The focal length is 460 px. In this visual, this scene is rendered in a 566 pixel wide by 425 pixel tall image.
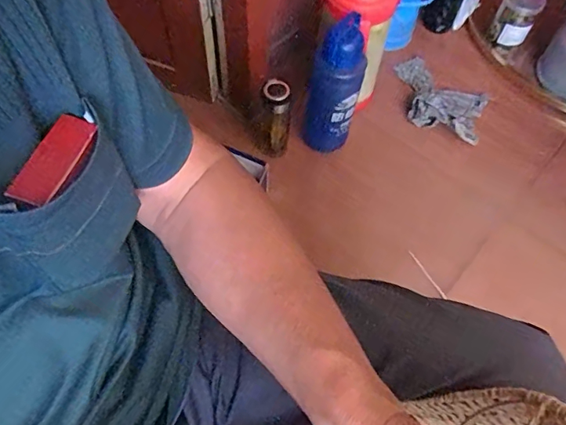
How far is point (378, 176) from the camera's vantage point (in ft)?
3.479

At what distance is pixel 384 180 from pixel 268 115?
0.995 ft

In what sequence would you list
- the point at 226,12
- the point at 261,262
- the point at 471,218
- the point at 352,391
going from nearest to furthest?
the point at 352,391, the point at 261,262, the point at 226,12, the point at 471,218

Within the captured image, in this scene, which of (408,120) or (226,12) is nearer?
(226,12)

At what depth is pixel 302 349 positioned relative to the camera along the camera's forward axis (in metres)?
0.278

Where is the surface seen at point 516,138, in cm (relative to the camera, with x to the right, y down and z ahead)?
(57.5, -18.3, 113.6)

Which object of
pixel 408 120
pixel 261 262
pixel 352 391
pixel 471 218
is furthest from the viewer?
pixel 408 120

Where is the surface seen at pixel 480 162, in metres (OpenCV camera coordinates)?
(0.473, -0.119, 1.101)

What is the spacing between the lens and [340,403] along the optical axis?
25.5 cm

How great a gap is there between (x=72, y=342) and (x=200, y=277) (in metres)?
0.096

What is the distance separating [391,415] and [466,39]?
1.205 m

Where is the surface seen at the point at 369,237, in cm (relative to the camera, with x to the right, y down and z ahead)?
(19.0, 5.6, 101.4)

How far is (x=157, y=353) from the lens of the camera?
375 millimetres

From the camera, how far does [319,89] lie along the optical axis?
0.930 m

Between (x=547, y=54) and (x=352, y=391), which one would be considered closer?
(x=352, y=391)

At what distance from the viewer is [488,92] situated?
3.893 feet

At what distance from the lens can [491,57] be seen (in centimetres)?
121.1

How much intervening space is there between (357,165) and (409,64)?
32.7 cm

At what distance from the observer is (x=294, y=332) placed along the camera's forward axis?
28.6cm

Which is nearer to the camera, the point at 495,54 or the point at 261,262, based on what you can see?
the point at 261,262

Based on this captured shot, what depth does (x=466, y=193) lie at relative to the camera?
104.7 centimetres

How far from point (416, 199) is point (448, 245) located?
0.417 feet

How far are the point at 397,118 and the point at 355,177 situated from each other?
21.4 centimetres
